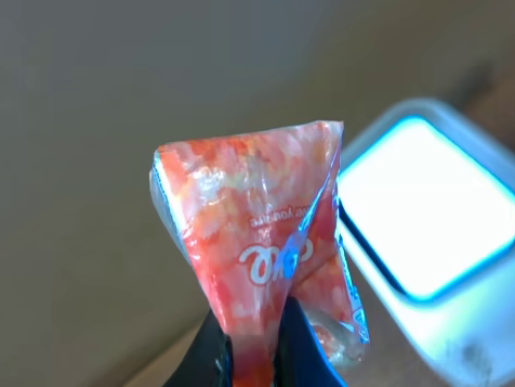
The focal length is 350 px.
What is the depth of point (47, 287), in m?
0.32
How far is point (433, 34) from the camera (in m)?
0.26
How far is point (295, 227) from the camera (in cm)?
8.9
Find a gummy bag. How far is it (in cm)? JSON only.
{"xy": [245, 186], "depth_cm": 8.3}
